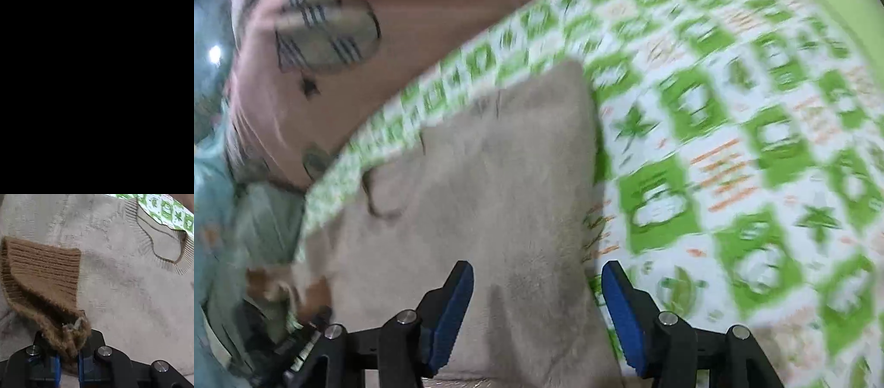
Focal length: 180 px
lens-to-beige fuzzy sweater near (132, 294) distance: 18.5 cm
lens-to-spot at pixel (133, 199) distance: 24.0 cm
lens-to-spot at pixel (95, 291) distance: 15.9 cm
lens-to-spot at pixel (30, 226) distance: 12.5 cm
lens-to-spot at pixel (157, 241) distance: 26.1 cm
